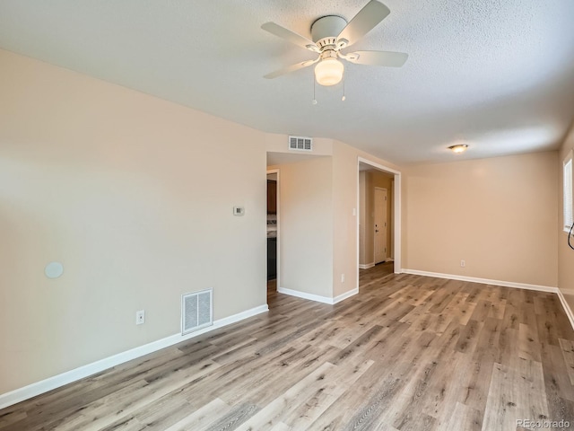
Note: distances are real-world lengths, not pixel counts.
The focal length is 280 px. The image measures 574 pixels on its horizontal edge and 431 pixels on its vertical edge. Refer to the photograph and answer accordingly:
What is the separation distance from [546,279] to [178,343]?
5941 millimetres

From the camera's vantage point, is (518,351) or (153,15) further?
(518,351)

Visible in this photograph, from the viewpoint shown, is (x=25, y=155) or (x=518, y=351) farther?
(x=518, y=351)

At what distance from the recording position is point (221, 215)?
327 cm

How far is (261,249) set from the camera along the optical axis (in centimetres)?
377

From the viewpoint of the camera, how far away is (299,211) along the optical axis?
4.52m

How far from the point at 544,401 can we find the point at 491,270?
398cm

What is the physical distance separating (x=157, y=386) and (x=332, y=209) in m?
2.94

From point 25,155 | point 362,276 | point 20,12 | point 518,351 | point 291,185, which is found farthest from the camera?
point 362,276

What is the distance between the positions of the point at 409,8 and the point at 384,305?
142 inches

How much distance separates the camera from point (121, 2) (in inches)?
57.6

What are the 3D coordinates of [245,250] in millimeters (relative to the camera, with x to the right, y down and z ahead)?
(-533, 453, 3551)

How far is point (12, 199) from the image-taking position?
6.40 feet

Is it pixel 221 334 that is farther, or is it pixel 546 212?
pixel 546 212

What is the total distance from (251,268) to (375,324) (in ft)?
5.47

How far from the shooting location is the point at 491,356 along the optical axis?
257 cm

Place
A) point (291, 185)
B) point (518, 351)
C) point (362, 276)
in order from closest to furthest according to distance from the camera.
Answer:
point (518, 351) → point (291, 185) → point (362, 276)

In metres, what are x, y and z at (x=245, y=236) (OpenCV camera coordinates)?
(-0.53, 0.27, 3.55)

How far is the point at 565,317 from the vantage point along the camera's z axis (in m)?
3.55

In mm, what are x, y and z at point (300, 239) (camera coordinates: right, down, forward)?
(211, 386, 4508)

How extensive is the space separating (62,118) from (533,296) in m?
6.52

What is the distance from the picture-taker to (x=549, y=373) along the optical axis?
7.52 feet

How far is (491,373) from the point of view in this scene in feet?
7.55
